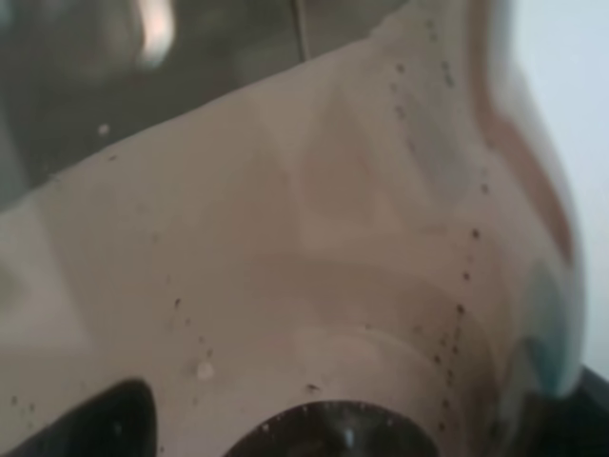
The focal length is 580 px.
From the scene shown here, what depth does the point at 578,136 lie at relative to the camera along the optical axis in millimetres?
287

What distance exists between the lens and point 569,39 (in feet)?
1.085

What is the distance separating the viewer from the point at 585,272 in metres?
0.238

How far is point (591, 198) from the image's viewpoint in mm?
262

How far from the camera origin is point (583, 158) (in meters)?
0.278

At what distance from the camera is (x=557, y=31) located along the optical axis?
334 millimetres

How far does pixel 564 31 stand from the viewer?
13.18 inches
